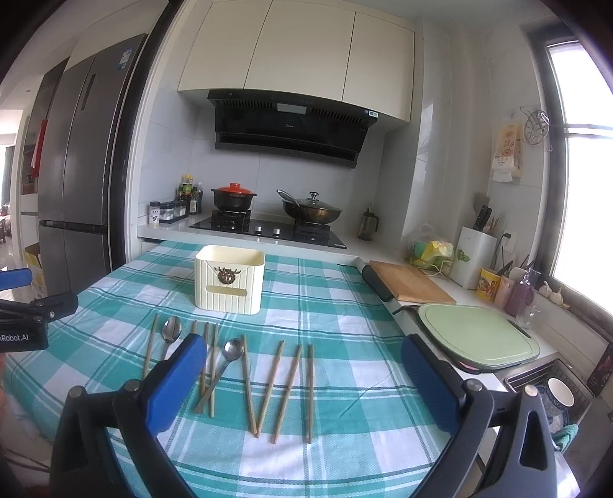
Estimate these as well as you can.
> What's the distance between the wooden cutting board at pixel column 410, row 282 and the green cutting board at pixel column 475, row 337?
approximately 0.318 m
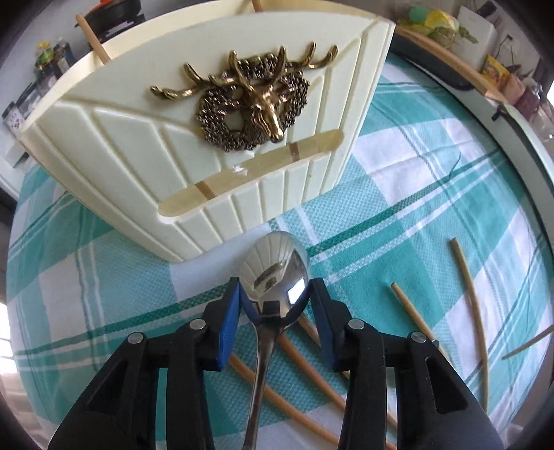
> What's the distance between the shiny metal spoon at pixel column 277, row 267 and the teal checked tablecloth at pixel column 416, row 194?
approximately 0.141 m
